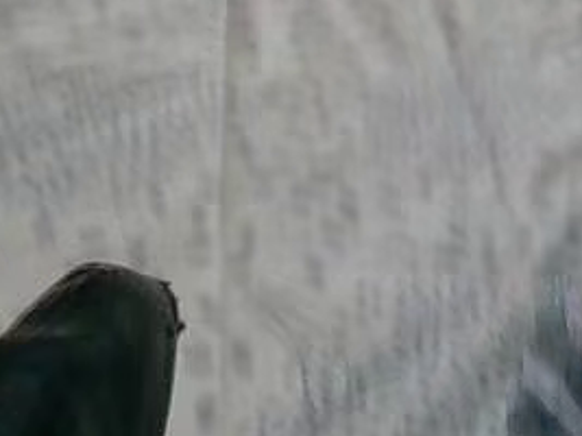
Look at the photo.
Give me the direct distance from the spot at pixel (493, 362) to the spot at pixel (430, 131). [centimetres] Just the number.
11.7
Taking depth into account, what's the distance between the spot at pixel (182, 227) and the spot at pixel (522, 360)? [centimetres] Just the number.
11.0
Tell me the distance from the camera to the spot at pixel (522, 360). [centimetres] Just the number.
24.9
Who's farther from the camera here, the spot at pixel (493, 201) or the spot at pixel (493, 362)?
spot at pixel (493, 201)
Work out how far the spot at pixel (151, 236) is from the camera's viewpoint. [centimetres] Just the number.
27.4
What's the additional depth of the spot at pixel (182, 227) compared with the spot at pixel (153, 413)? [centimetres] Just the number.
18.0
